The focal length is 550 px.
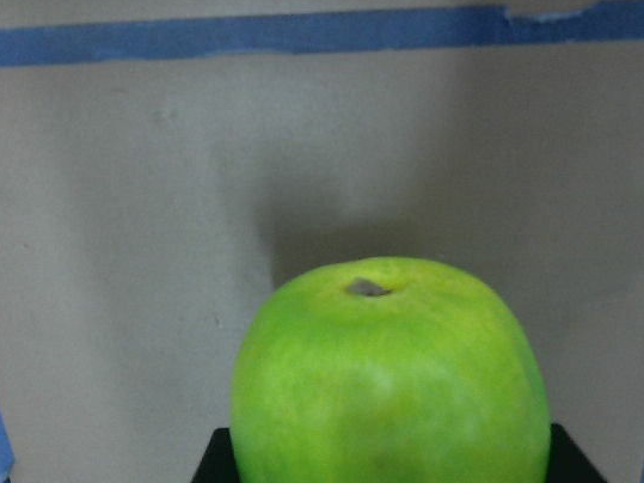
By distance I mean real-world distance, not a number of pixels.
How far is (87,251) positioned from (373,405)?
0.105m

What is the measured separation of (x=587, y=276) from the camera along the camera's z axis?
17.2cm

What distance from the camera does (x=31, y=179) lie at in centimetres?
17.3

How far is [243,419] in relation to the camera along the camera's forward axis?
138mm

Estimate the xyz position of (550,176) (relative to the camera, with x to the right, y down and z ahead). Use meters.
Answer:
(0.067, -0.019, 0.161)

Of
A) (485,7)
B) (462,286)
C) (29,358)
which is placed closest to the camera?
(485,7)

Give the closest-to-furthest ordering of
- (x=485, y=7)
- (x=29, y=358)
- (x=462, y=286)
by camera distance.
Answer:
(x=485, y=7), (x=462, y=286), (x=29, y=358)

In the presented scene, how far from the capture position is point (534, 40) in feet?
0.485

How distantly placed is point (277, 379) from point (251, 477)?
0.082 ft

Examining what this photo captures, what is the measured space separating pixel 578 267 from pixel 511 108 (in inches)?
2.18

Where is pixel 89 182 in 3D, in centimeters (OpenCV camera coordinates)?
(-7.1, -1.8, 17.2)

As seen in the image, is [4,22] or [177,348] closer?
[4,22]

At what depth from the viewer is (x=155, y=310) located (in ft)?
0.615

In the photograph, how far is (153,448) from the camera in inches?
8.26

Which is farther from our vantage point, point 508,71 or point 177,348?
point 177,348

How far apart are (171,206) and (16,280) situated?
61 mm

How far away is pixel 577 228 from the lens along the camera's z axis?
166 millimetres

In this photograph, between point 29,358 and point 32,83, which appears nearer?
point 32,83

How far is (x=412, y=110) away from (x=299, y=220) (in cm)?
4.7

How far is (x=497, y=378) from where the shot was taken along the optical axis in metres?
0.150

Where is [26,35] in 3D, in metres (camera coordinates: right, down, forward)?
(-0.082, -0.057, 0.158)

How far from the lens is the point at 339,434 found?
5.32 inches

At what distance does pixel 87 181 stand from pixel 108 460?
0.110 m
